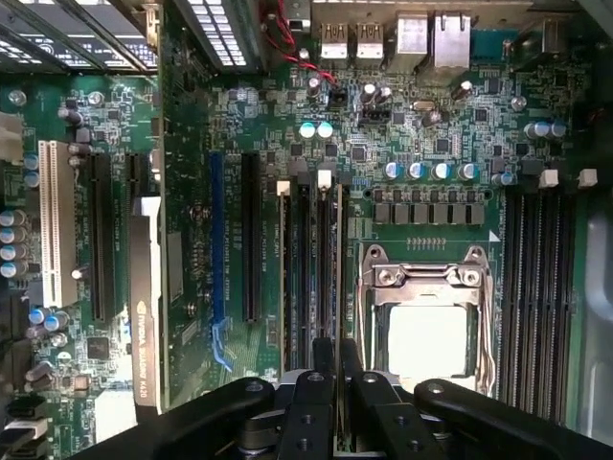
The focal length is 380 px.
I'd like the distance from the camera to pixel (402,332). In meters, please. About 0.204 m.
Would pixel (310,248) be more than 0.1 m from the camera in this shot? yep
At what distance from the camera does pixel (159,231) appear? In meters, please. About 0.138 m.
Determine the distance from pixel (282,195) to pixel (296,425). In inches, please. Best guess: 4.4 in.
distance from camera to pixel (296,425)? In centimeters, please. Around 8.1 cm.
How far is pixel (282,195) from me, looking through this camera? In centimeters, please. The camera is 17.5 cm from pixel (282,195).
